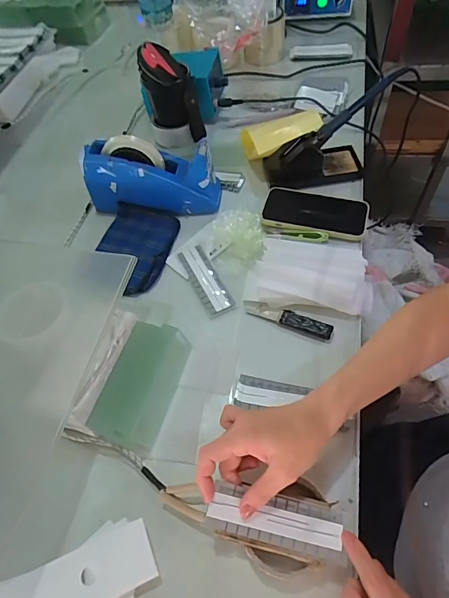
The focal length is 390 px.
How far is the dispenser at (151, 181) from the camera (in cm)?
63.8
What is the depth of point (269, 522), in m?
0.358
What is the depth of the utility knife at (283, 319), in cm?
52.8
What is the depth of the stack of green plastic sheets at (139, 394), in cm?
48.0
